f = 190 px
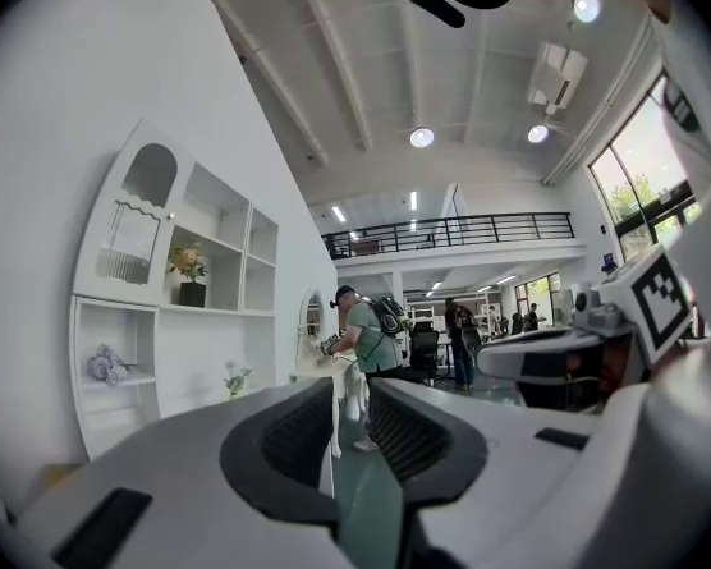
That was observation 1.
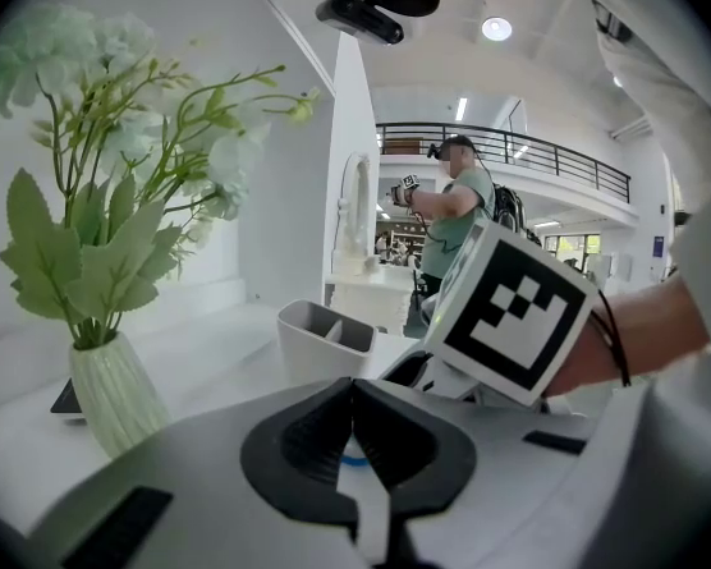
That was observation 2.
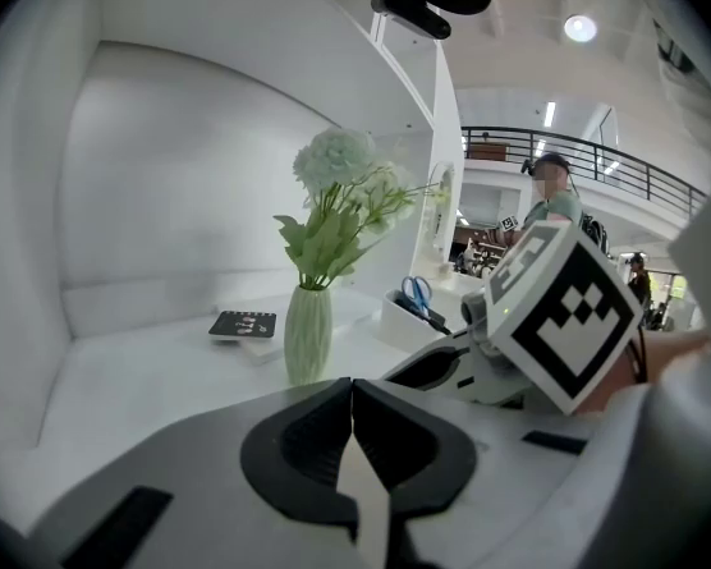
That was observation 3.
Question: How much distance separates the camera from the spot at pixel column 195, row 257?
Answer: The range from the camera to the spot at pixel column 195, row 257 is 1.0 ft.

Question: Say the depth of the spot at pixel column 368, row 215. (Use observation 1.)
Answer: The camera sees the spot at pixel column 368, row 215 at a depth of 18.7 ft.

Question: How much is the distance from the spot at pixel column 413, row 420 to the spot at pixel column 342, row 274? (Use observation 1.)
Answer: The distance from the spot at pixel column 413, row 420 to the spot at pixel column 342, row 274 is 16.3 ft.

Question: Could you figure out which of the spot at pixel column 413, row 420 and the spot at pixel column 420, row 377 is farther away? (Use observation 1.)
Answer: When the spot at pixel column 413, row 420 and the spot at pixel column 420, row 377 are compared by camera distance, the farther is the spot at pixel column 420, row 377.

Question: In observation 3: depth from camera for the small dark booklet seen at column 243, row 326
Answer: Along the camera's viewing axis, the small dark booklet seen at column 243, row 326 is 0.9 ft out.

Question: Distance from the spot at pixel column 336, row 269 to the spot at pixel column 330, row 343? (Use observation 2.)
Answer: Going straight from the spot at pixel column 330, row 343 to the spot at pixel column 336, row 269 covers 3.0 ft.

